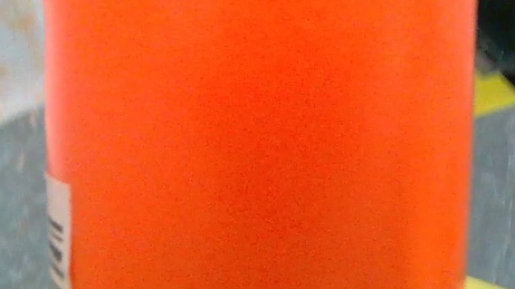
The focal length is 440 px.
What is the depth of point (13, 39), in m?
0.51
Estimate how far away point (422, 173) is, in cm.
4.8
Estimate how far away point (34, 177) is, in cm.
43.0
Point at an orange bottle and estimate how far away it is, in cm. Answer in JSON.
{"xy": [261, 30], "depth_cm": 4.3}
